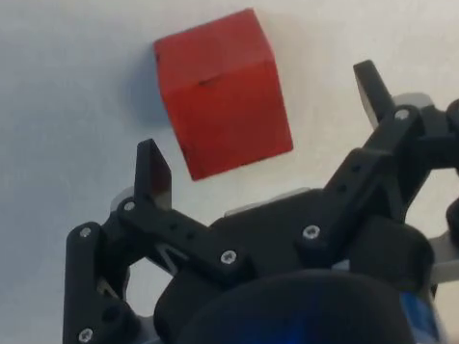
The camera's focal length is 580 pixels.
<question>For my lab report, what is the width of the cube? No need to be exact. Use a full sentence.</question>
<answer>The width of the cube is 5 cm.</answer>
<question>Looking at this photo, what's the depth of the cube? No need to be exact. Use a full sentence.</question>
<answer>The distance from the camera to the cube comes out to 24 cm.</answer>
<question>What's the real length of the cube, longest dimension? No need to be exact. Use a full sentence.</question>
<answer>Taking its longest dimension, the cube measures about 7 cm.</answer>
